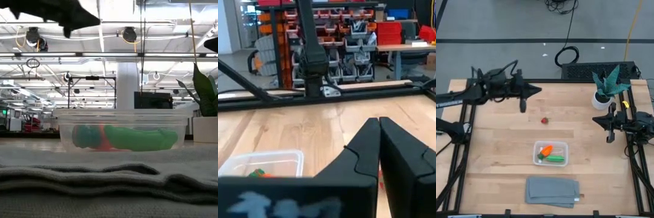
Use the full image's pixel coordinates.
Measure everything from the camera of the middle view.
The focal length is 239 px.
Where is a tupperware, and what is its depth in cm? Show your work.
Location: (261, 163)
Edges: (224, 163), (303, 163)
Span in the image = 303 - 224 = 79 px
Physical span ≈ 12.6 cm
Distance from the camera = focal length * physical span / span in the image = 239 * 12.6 / 79 = 38.1 cm
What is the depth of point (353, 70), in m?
2.544
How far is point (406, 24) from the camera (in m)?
3.110
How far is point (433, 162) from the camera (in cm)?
6.3
